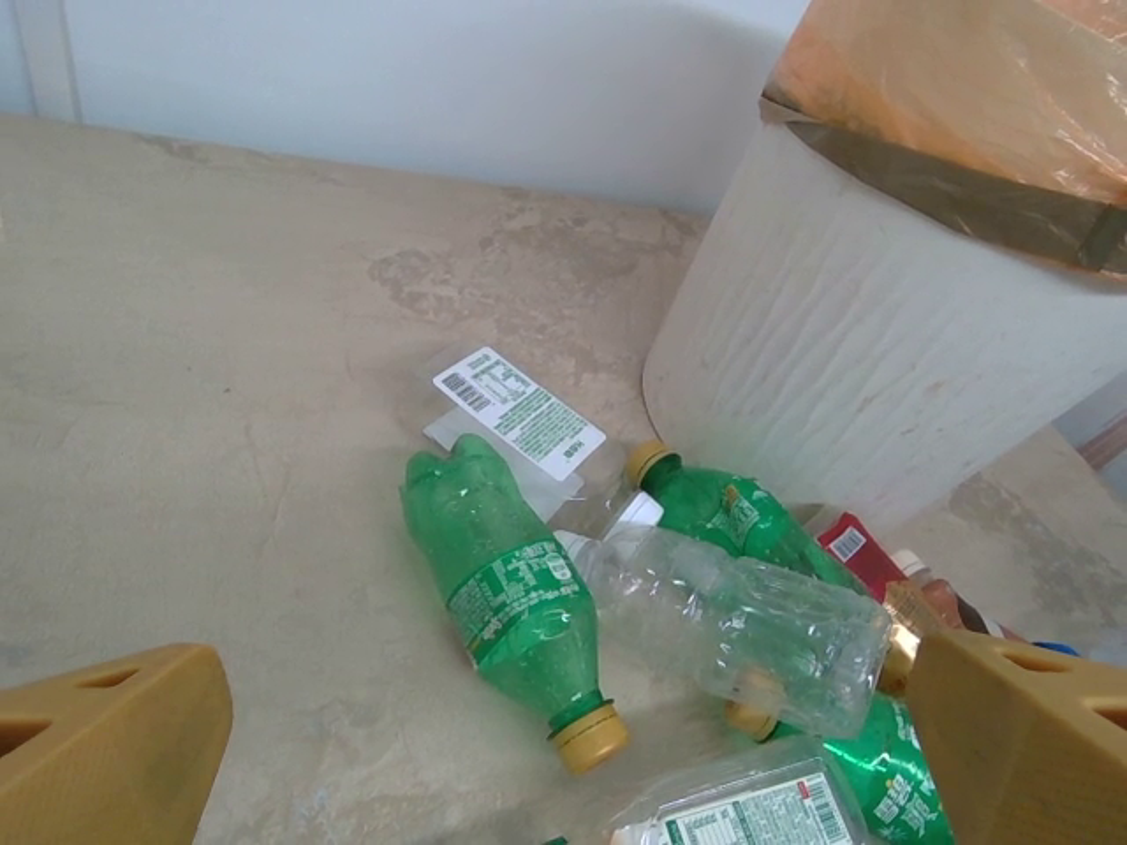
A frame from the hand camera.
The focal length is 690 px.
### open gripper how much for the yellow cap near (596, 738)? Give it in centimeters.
1.8 cm

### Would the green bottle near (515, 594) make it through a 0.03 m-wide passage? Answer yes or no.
no

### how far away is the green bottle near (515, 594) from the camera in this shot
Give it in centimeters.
29.0 cm

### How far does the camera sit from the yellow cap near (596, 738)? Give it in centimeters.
27.8 cm

